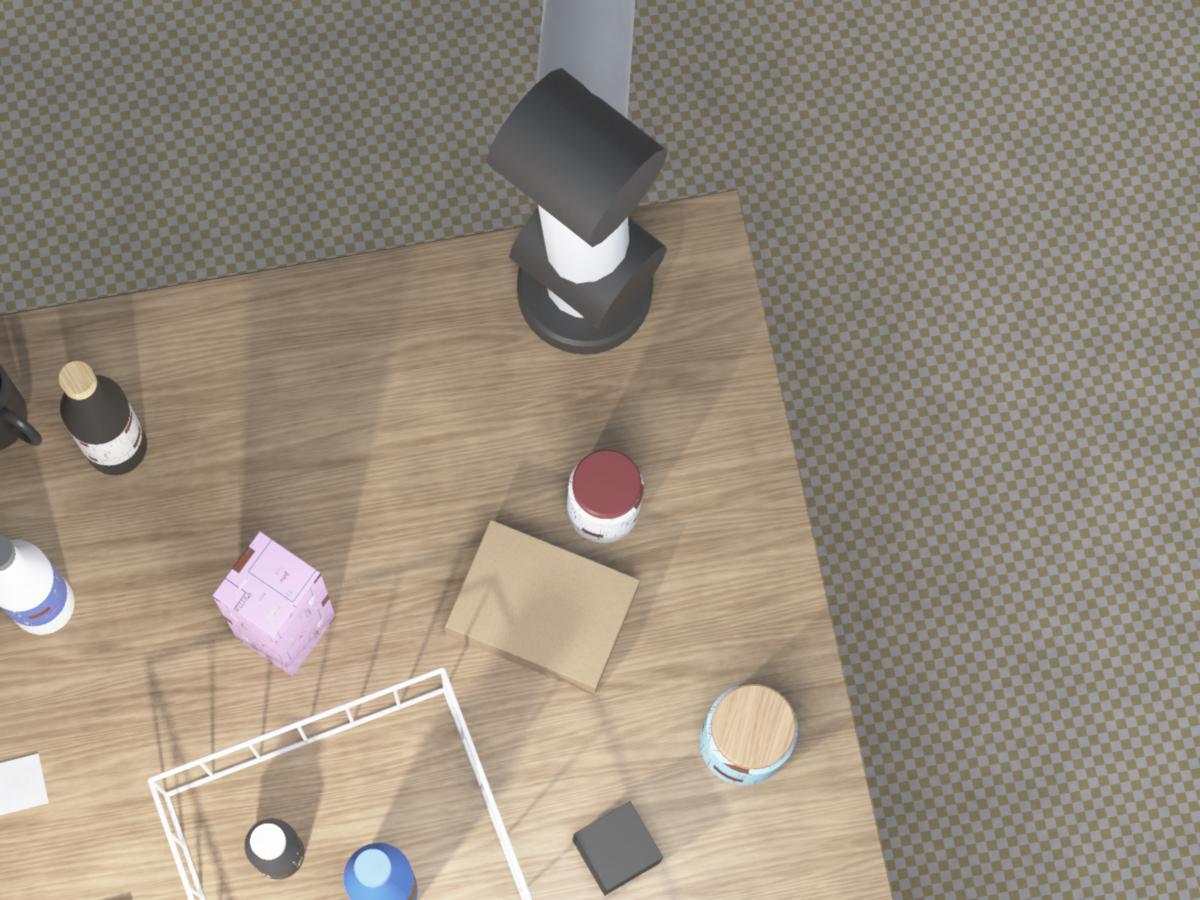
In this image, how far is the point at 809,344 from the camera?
3.299 meters

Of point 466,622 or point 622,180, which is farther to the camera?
point 466,622

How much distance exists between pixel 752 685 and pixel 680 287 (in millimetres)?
429

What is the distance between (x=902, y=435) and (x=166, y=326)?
116.2 centimetres

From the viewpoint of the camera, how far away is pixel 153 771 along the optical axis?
92.16 inches

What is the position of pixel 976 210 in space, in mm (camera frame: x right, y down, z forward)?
(501, -319, 3355)

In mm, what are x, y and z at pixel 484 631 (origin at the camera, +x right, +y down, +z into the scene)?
(-107, 168, 2339)

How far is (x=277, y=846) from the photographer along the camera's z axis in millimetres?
2216

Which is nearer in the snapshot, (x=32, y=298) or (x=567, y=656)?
(x=567, y=656)

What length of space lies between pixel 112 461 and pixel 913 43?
1.483 meters

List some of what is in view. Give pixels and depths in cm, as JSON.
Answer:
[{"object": "cube", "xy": [617, 848], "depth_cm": 227.9}, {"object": "bottle", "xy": [379, 874], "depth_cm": 209.6}]

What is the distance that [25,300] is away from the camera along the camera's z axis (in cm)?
327.5

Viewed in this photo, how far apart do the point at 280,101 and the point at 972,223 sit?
3.067 feet

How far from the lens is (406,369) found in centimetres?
244.8

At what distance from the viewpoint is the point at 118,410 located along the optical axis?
2.272 metres

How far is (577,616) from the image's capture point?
7.698 ft

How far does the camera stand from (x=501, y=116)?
3.364 m
